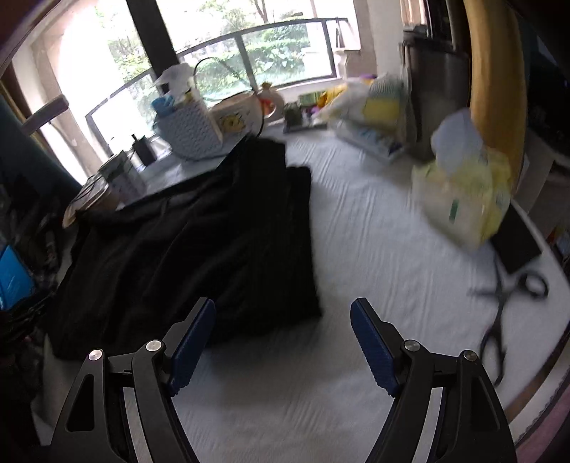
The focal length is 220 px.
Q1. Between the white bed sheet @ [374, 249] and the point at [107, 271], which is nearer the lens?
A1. the white bed sheet @ [374, 249]

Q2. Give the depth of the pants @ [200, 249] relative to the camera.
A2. 20.1 centimetres

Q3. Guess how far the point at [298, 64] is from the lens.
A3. 154.3 centimetres

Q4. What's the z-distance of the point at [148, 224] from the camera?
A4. 28.5 centimetres

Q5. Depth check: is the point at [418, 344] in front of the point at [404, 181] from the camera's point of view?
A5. yes

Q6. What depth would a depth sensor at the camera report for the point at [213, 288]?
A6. 17.8 centimetres

